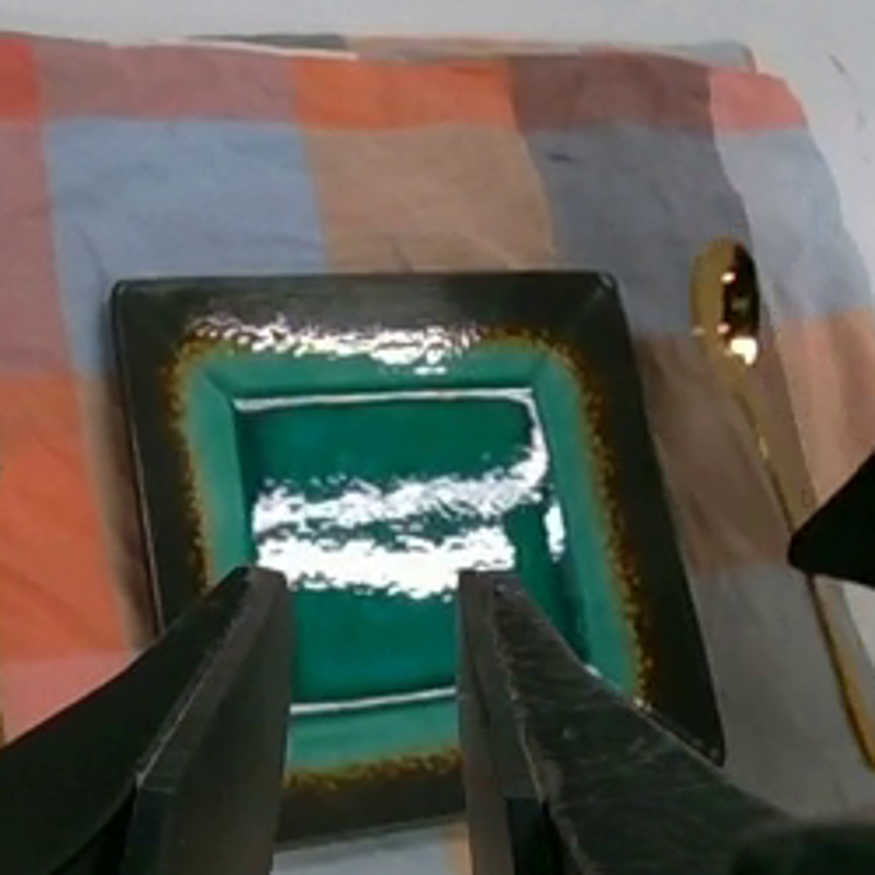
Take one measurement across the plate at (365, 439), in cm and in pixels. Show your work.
True size ≈ 18.8 cm
Edges: (350, 273), (457, 755)
Size in the image = √((457 - 350)² + (755 - 273)²) = 494 px
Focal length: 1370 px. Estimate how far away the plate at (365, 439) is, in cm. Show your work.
Distance = focal length × true size / size in the image = 1370 × 18.8 / 494 = 52.1 cm
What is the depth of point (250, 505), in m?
0.496
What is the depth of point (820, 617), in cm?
56.7
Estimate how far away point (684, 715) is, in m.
0.515
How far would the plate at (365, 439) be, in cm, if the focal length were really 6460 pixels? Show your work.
Distance = focal length × true size / size in the image = 6460 × 18.8 / 494 = 245.8 cm
